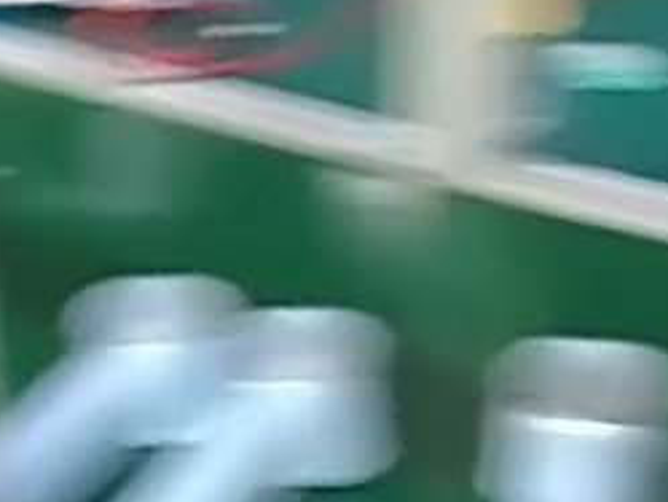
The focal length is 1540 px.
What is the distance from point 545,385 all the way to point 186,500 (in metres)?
0.154

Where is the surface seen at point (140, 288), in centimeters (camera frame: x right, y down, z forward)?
(-8.8, 1.7, 69.9)

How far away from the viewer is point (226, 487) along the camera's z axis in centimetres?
61.8

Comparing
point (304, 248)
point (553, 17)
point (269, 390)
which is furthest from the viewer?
point (304, 248)

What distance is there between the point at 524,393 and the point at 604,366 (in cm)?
3.3

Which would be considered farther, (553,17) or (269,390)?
(553,17)

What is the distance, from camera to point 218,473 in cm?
62.2

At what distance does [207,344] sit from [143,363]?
0.097 feet

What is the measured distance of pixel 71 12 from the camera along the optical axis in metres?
1.143

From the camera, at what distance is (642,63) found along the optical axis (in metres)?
1.071

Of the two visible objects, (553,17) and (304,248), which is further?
(304,248)

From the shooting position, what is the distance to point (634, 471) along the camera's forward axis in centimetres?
61.5

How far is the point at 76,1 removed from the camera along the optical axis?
1150 millimetres

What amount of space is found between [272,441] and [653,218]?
12.92 inches

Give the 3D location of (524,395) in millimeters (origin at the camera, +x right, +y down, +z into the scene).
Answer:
(75, 59, 646)

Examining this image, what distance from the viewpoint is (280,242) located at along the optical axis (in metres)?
1.250

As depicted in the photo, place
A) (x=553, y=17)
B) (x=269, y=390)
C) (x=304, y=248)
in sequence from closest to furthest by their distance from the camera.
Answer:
(x=269, y=390) < (x=553, y=17) < (x=304, y=248)

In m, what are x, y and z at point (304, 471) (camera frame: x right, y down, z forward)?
(-0.013, 0.091, 0.649)

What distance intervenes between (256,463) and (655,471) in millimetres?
154

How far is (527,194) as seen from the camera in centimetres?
90.9

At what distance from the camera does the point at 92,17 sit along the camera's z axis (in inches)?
44.61

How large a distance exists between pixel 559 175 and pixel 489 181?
0.039 meters
